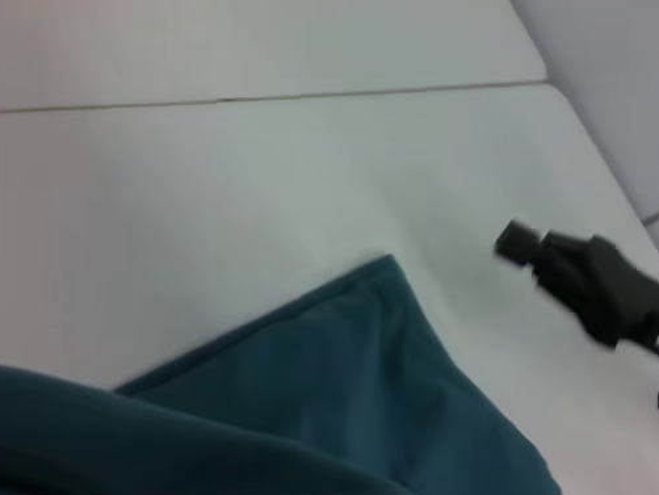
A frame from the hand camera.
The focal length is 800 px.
[request] Estimate how far from the lens the spot at pixel (277, 168) is. Tell me briefly.
[reply] 533 millimeters, roughly.
[request] How far is the spot at pixel (280, 176) from the spot at pixel (277, 168)? Tell me briefly.
[reply] My estimate is 6 millimeters.
[request] Which is nearest the camera out of the spot at pixel (580, 204) and the spot at pixel (403, 482)? Tell me briefly.
[reply] I'd say the spot at pixel (403, 482).
[request] Not the pixel distance, the real one: how far is the spot at pixel (580, 204) from the spot at pixel (403, 482)? Tell me briefly.
[reply] Straight line: 399 millimeters.
[request] How far is the spot at pixel (166, 74) from where the picture was taken? Tell me briefly.
[reply] That's 508 millimeters.
